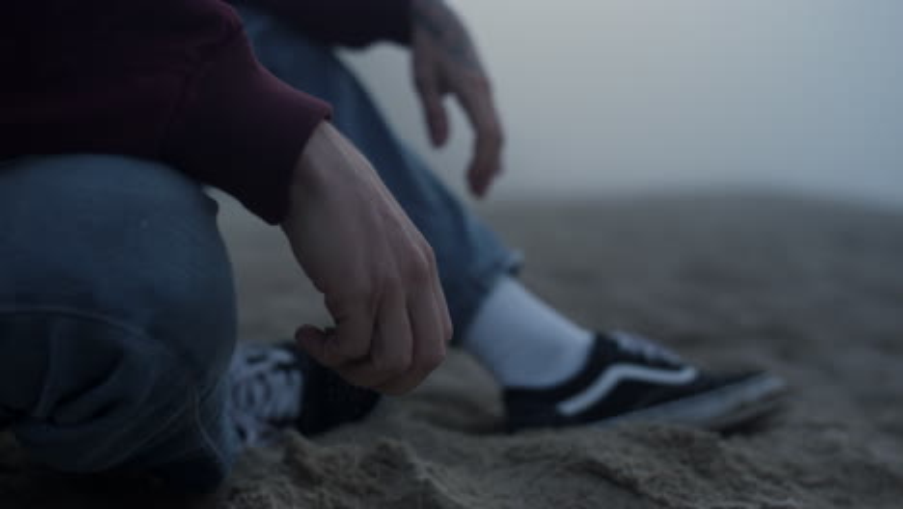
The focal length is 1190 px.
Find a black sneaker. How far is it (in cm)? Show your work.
Position in the image: (643, 392)
Opposite edges: (504, 394), (786, 388)
Span in pixels = sqrt((786 - 504)^2 + (394 - 388)^2) = 282 px
Physical span: about 26.3 cm
Depth = focal length * physical span / span in pixels = 1190 * 26.3 / 282 = 111.0 cm
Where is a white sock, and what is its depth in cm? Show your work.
Position in the image: (525, 338)
Opposite edges: (475, 317), (581, 365)
Span in pixels = sqrt((581 - 475)^2 + (365 - 317)^2) = 116 px
Physical span: about 11.1 cm
Depth = focal length * physical span / span in pixels = 1190 * 11.1 / 116 = 113.9 cm
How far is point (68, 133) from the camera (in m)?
0.773
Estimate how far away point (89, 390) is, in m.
0.759
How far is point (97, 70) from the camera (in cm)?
76.3
